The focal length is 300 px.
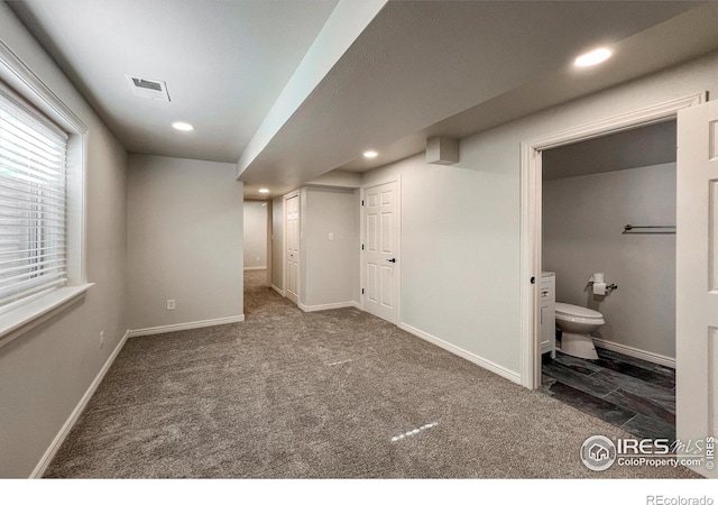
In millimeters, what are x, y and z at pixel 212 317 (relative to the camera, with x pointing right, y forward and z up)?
(-1958, 4055, -863)

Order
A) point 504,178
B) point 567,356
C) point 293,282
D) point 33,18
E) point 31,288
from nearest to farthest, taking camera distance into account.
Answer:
point 33,18 → point 31,288 → point 504,178 → point 567,356 → point 293,282

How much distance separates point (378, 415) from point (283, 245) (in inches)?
171

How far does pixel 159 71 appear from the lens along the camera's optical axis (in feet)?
5.93

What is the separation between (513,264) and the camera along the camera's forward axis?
2.53 metres

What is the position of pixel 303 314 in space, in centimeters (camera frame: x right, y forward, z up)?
(-84, 457, -94)

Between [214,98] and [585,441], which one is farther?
[214,98]

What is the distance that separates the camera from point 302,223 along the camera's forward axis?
4.80m

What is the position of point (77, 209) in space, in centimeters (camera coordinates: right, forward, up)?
(-197, 212, 30)

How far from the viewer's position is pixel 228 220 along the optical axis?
409 cm

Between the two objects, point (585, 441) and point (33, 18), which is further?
point (585, 441)

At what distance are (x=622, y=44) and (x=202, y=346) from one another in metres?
4.06

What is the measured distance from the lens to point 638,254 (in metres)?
3.17

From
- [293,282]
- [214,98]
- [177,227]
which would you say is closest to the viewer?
[214,98]

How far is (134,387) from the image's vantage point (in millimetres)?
2406

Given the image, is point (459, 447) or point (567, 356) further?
point (567, 356)

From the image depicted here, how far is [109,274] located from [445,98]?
321cm

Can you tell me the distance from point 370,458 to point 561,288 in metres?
3.38

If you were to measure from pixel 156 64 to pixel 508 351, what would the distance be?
10.5ft

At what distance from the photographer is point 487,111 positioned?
2.31 meters

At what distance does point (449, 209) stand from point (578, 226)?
177 centimetres

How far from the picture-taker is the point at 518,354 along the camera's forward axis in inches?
97.6

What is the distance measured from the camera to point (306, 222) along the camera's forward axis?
4.73m
